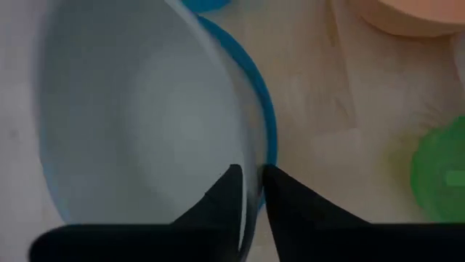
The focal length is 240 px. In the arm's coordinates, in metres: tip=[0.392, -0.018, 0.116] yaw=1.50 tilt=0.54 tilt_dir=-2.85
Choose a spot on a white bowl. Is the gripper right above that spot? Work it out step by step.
White bowl: pixel (139, 116)
Spot straight below the gripper: (255, 174)
Gap right in the image ≈ -0.087 m
Gap up in the image ≈ 0.039 m
Image right, in the arm's axes = (cos(yaw), sin(yaw)) = (cos(1.50), sin(1.50)) = (0.071, 0.997)
Image up, in the arm's axes = (-sin(yaw), cos(yaw)) = (-0.997, 0.071)
Move = gap right * image right + gap up * image up = -0.087 * (0.071, 0.997) + 0.039 * (-0.997, 0.071) = (-0.045, -0.084) m
Target = tip + move = (0.392, -0.018) + (-0.045, -0.084) = (0.347, -0.102) m
Length of the move = sqrt((-0.045)^2 + (-0.084)^2) = 0.095 m
Lined up (within 0.02 m)? 0.095 >= 0.02, so no
